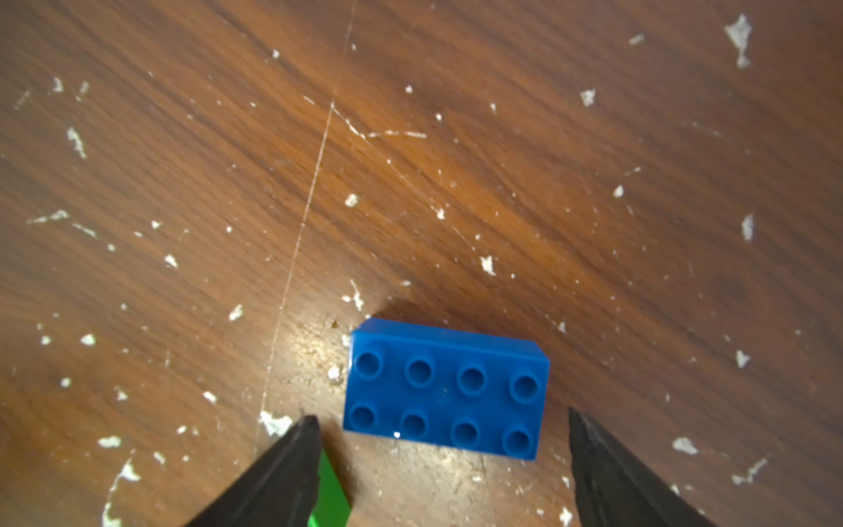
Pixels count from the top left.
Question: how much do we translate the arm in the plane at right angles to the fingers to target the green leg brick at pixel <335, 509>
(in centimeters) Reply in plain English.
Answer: 3.7 cm to the left and 3.5 cm down, roughly.

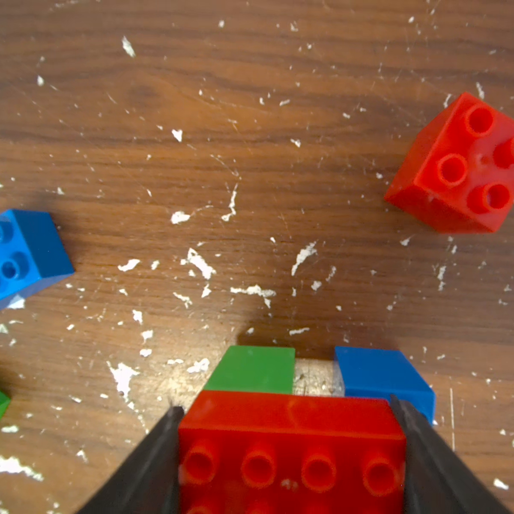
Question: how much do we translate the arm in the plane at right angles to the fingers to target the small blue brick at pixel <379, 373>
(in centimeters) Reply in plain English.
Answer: 3.8 cm to the right and 0.0 cm up, roughly.

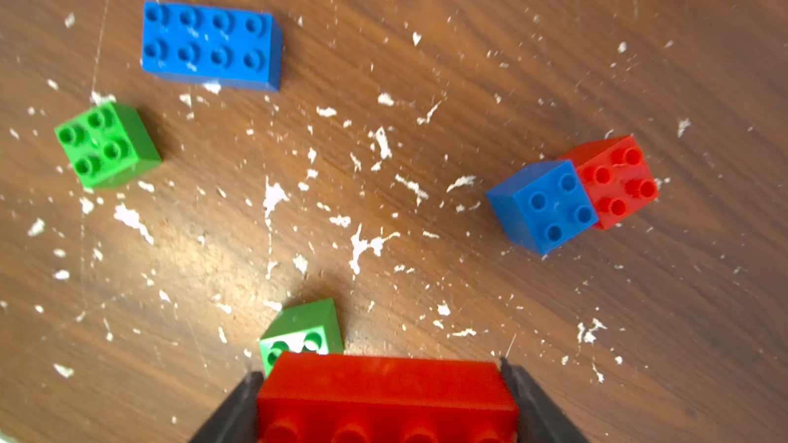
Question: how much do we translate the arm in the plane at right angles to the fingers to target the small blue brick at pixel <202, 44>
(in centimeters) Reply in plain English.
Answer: 8.8 cm to the left and 8.1 cm up, roughly.

